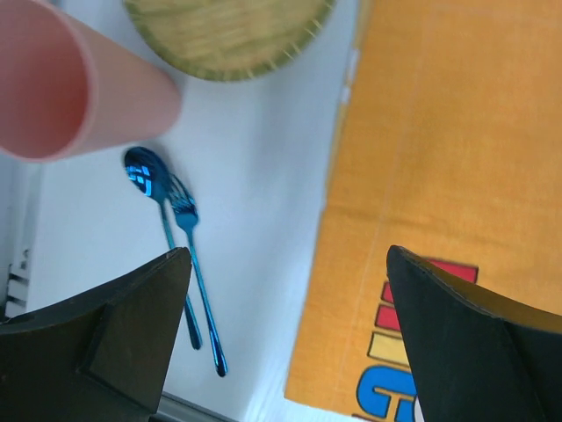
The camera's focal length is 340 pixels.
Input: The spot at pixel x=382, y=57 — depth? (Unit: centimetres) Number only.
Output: 26.4
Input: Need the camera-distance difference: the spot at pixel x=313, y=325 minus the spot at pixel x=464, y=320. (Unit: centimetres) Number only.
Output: 24.0
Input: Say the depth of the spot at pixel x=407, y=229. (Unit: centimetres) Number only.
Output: 28.9
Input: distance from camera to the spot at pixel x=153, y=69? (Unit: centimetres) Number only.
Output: 26.2
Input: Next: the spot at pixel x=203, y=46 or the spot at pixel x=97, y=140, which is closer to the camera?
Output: spot at pixel x=97, y=140
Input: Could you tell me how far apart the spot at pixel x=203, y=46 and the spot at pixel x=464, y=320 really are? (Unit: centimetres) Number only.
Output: 27.1
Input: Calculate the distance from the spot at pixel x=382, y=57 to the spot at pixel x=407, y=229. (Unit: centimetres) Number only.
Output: 14.0
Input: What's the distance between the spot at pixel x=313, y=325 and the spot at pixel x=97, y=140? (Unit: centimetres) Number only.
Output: 23.8
